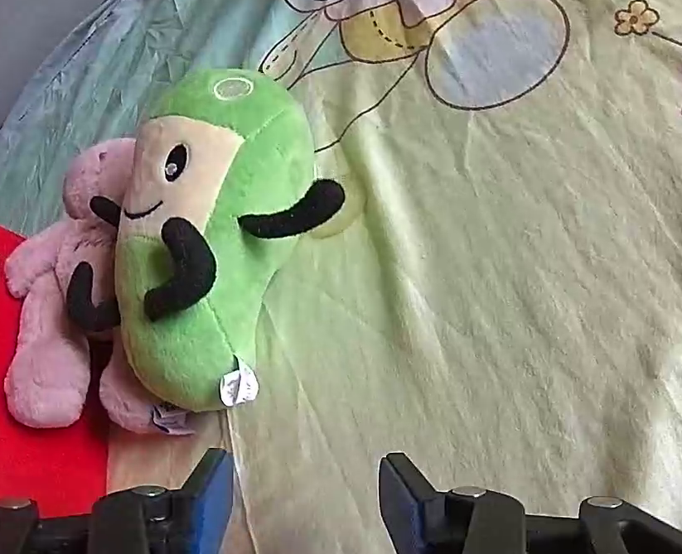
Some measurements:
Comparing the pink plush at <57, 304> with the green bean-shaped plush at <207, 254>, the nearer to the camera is the green bean-shaped plush.
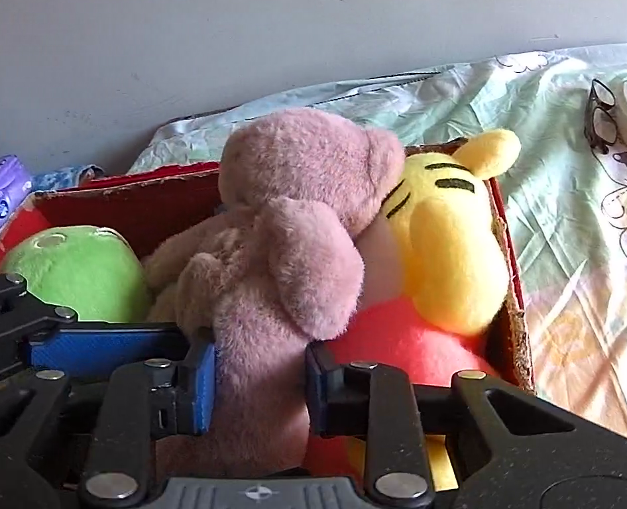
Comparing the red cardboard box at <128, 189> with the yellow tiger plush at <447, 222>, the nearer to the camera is the yellow tiger plush.
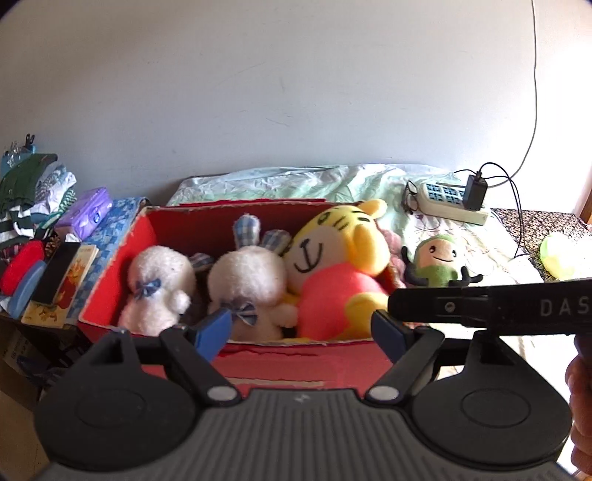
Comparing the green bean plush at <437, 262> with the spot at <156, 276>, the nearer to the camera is the spot at <156, 276>.
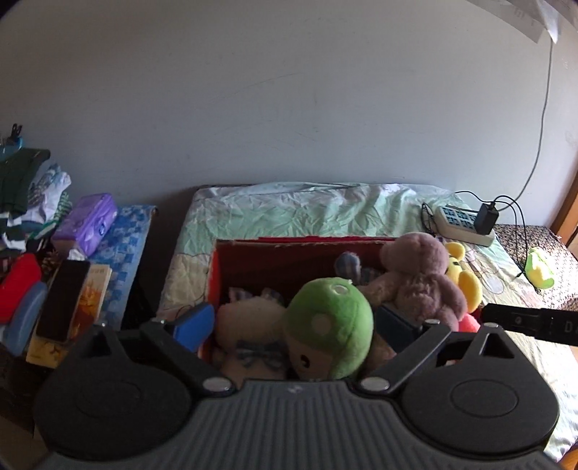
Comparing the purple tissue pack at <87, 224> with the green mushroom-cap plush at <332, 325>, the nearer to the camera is the green mushroom-cap plush.
